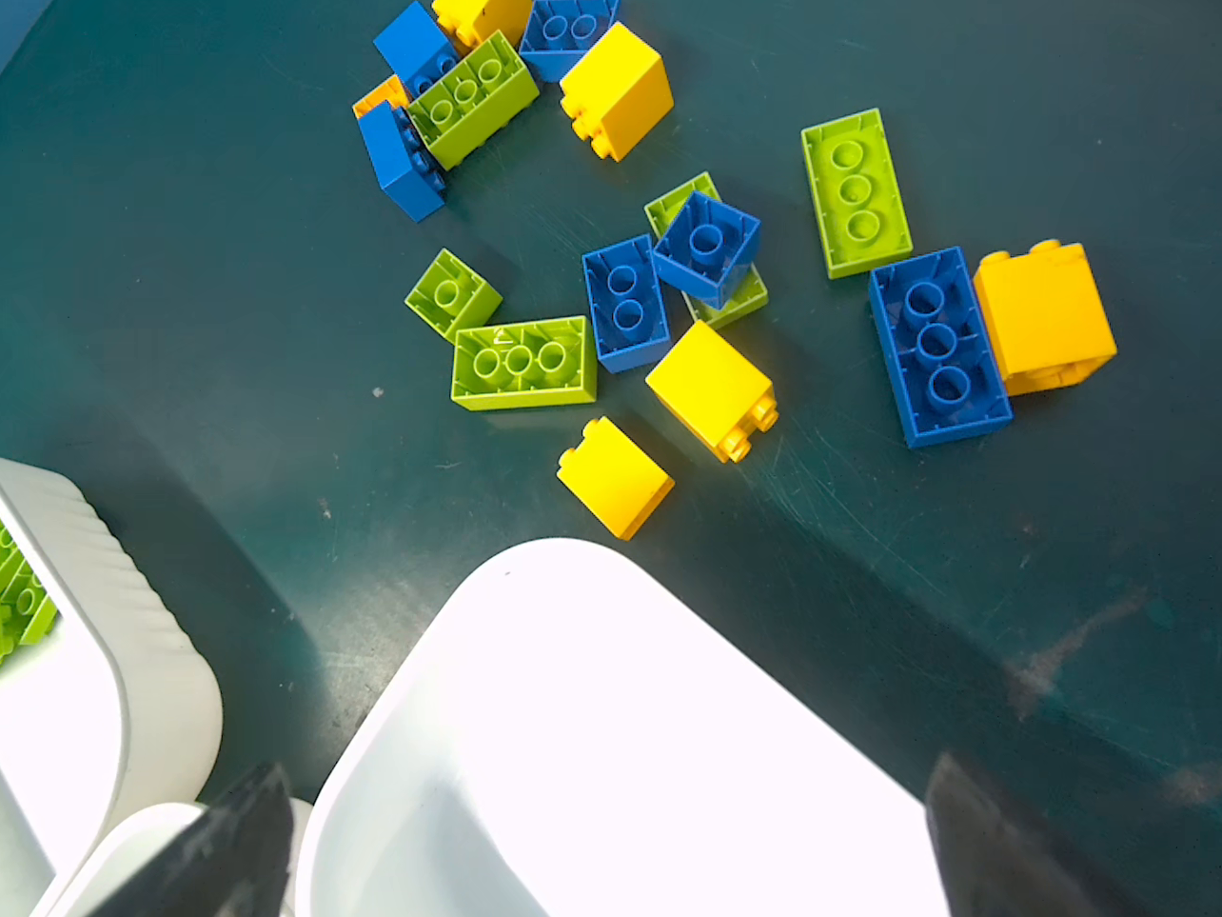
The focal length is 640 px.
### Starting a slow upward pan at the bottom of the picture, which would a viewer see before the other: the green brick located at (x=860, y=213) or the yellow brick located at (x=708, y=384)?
the yellow brick

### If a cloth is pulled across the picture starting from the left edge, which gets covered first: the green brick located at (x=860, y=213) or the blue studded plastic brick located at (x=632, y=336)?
the blue studded plastic brick

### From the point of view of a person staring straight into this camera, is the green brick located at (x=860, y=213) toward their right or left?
left

